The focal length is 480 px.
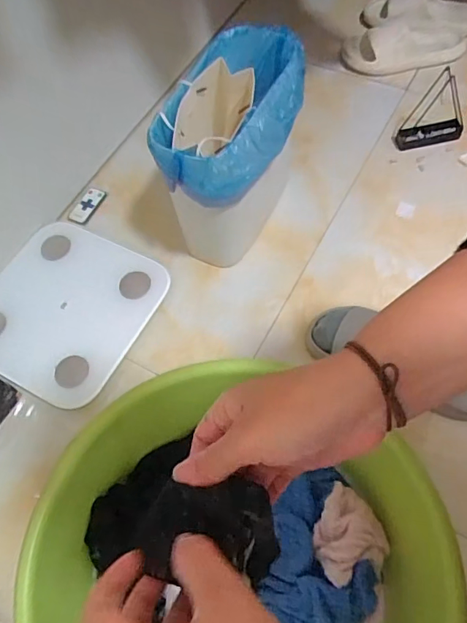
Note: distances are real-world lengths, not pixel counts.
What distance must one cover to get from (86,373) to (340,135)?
0.692 meters

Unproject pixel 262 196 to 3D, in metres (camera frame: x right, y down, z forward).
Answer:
(0.054, -0.213, 0.897)

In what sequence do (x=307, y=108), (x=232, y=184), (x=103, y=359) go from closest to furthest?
(x=232, y=184) → (x=103, y=359) → (x=307, y=108)

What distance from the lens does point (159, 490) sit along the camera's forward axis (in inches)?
30.13

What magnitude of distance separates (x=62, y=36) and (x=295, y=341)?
2.506 ft

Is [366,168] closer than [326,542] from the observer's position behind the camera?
No

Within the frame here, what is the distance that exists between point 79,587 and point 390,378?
0.494 meters

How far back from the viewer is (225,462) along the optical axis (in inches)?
10.46

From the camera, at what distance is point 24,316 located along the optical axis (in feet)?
2.682

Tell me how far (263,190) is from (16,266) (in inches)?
18.52

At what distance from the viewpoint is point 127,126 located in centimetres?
118.2

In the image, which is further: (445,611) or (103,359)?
(103,359)

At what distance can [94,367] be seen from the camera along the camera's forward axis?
0.768 metres

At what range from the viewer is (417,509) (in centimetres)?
54.7

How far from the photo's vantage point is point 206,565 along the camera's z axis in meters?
0.223

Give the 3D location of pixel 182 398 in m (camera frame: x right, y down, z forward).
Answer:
(-0.066, 0.111, 0.610)

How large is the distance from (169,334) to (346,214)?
383 mm

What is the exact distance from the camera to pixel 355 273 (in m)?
0.822

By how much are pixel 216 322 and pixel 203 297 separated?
0.049m

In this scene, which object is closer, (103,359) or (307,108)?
(103,359)

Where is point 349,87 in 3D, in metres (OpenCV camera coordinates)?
(0.242, -0.468, 1.019)

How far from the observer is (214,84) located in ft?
2.212

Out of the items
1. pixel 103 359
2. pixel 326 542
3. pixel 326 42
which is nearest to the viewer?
pixel 326 542
